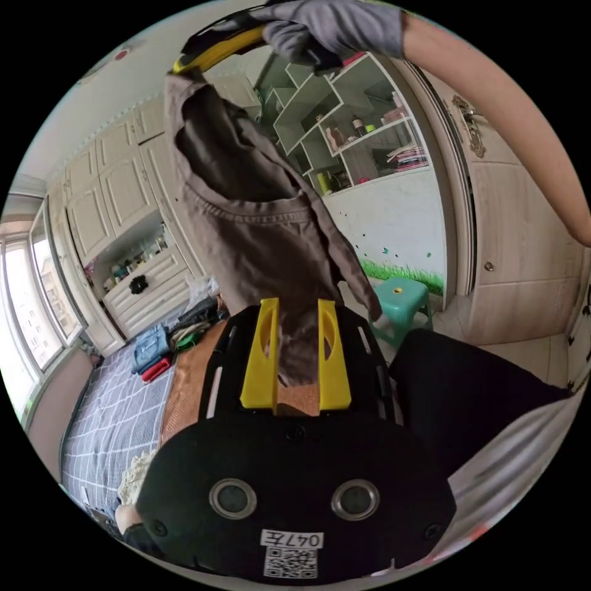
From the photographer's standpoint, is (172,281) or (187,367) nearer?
(187,367)

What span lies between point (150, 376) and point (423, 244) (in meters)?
3.226

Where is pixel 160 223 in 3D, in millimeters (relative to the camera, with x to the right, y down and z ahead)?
(-2416, -1365, 2318)

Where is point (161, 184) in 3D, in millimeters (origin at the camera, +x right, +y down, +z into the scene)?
(-2281, -1947, 1961)

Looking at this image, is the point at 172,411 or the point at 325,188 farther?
the point at 325,188

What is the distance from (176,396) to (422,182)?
9.246 feet

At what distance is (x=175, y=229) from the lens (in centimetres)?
232.1

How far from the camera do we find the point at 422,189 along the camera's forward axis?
1.243m

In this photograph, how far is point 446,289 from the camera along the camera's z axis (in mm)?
1568

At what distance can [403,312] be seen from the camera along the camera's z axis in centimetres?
134.9

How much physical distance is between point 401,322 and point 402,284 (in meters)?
0.486

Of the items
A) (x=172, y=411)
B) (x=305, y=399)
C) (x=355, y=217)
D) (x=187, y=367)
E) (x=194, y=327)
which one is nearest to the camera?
(x=305, y=399)

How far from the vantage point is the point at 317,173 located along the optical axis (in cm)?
259.4

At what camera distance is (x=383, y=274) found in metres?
2.436

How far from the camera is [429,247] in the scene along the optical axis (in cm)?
155.0

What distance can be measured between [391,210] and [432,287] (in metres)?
1.066

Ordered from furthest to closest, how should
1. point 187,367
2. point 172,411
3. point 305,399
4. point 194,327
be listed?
point 194,327, point 187,367, point 172,411, point 305,399

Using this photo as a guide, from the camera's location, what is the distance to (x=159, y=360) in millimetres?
1327

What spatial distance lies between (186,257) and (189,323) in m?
1.535

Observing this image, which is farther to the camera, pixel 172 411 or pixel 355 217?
pixel 355 217

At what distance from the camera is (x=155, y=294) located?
8.046 feet

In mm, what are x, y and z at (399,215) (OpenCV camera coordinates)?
(1199, -994, 1661)

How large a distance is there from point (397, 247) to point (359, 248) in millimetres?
717
